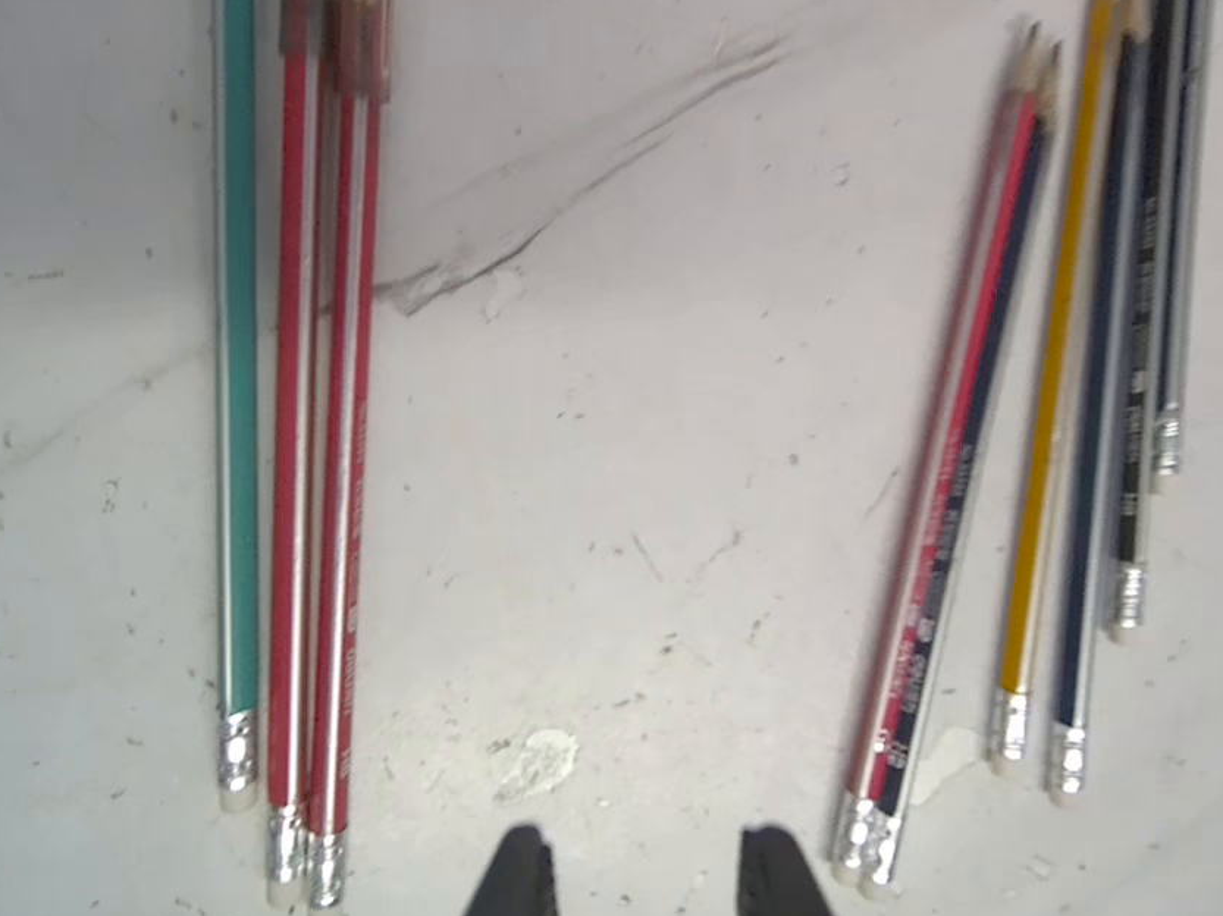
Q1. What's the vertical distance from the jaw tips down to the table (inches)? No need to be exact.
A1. approx. 5 in

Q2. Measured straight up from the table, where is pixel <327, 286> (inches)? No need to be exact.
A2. approx. 0 in

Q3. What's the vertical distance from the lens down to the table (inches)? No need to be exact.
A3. approx. 8 in

